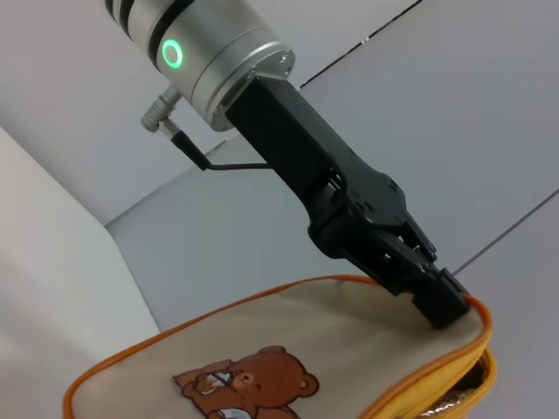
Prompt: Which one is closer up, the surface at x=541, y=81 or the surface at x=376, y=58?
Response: surface at x=541, y=81

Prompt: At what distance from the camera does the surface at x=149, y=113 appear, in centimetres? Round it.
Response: 24

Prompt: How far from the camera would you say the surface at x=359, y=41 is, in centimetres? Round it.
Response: 84

